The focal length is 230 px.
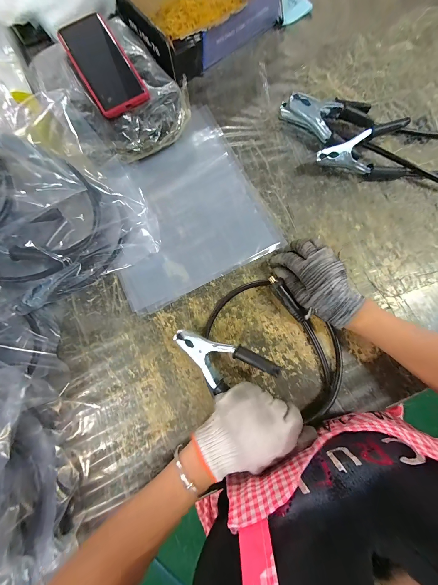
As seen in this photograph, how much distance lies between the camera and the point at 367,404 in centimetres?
32.7

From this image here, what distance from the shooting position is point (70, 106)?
34.4 cm

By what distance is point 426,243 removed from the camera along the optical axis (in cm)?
36.7

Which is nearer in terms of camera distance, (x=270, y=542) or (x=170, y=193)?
(x=270, y=542)

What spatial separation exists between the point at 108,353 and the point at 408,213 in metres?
0.526

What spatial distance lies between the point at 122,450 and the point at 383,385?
38.1 cm

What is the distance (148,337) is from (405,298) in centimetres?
39.7

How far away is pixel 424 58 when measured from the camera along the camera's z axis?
44.3 centimetres

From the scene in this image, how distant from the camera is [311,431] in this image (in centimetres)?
28.2

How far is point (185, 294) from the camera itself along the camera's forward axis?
0.366 m

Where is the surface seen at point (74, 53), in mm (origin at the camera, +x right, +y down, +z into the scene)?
(-226, -372, 361)

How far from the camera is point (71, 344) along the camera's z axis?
1.157ft

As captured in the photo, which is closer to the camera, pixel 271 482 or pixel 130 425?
pixel 271 482

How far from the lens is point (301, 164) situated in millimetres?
401

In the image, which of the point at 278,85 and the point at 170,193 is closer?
the point at 170,193

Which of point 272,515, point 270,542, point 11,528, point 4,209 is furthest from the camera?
point 4,209

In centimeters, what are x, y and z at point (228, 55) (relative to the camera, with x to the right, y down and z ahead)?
(1.9, -45.9, 44.9)

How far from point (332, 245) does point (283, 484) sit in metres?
0.325

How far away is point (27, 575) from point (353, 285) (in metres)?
0.536

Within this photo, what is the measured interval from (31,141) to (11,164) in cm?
4.9

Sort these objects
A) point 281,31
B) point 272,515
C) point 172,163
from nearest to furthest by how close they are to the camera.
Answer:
point 272,515 → point 172,163 → point 281,31

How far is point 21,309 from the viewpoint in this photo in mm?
346

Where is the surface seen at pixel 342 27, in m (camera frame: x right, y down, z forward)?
(0.250, -0.536, 0.468)
